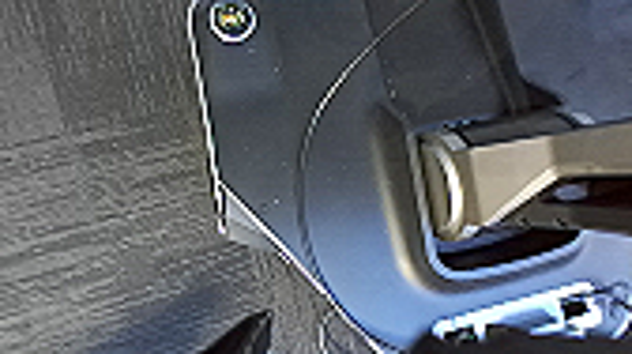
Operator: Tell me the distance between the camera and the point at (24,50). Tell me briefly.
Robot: Maybe 61.2 centimeters.
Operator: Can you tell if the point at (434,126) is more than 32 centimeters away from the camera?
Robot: Yes.
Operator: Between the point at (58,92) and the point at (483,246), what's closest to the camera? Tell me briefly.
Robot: Closer: the point at (483,246)
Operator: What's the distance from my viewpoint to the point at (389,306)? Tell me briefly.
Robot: Roughly 39.2 centimeters from the viewpoint.
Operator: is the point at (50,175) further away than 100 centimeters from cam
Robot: No.
